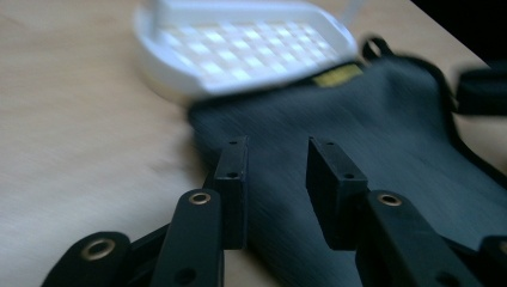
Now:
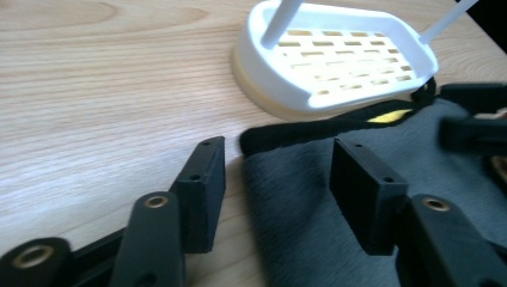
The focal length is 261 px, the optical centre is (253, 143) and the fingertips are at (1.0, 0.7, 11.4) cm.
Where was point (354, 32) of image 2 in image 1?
[269, 21]
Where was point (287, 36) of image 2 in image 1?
[189, 29]
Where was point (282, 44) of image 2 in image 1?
[177, 36]
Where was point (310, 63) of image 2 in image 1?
[210, 51]
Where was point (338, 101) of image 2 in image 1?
[237, 80]
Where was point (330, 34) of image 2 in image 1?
[240, 24]
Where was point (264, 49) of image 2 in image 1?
[152, 41]
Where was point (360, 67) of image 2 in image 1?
[270, 51]
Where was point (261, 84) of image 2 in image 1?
[156, 74]
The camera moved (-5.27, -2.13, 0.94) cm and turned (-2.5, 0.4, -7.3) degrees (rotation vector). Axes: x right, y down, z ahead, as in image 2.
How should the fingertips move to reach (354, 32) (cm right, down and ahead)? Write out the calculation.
In image 1: (269, 21)
Lens distortion: small
With the camera's turn undone = (269, 21) rotated by (2.5, -0.4, 7.3) degrees = (284, 10)
Parallax in x = 284 - 354 = -70 px
Pixels from centre = 284 - 253 = 31 px
Depth = (focal length · move right - pixels from centre · move ahead) / parallax = (261 · (-5.27) - 31 · 0.94) / (-70) = (-1375.47 - 29.14) / (-70) = -1404.61 / (-70) = 20.1 cm
Right of the camera = (x - centre x) · depth / focal length = (354 - 253) · 20.1 / 261 = 7.8 cm
Down from the camera = (y - centre y) · depth / focal length = (32 - 143) · 20.1 / 261 = -8.5 cm
From the fingertips = (right, down, depth) - fingertips = (7.8, -8.5, 20.1) - (1.0, 0.7, 11.4) = (6.8, -9.2, 8.7) cm
Between the fingers? no
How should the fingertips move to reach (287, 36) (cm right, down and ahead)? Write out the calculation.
In image 1: (189, 29)
Lens distortion: small
With the camera's turn undone = (189, 29) rotated by (2.5, -0.4, 7.3) degrees = (202, 7)
Parallax in x = 202 - 287 = -85 px
Pixels from centre = 202 - 253 = -51 px
Depth = (focal length · move right - pixels from centre · move ahead) / parallax = (261 · (-5.27) - (-51) · 0.94) / (-85) = (-1375.47 - (-47.94)) / (-85) = -1327.53 / (-85) = 15.6 cm
Right of the camera = (x - centre x) · depth / focal length = (287 - 253) · 15.6 / 261 = 2.0 cm
Down from the camera = (y - centre y) · depth / focal length = (36 - 143) · 15.6 / 261 = -6.4 cm
From the fingertips = (right, down, depth) - fingertips = (2.0, -6.4, 15.6) - (1.0, 0.7, 11.4) = (1.0, -7.1, 4.2) cm
Between the fingers? no
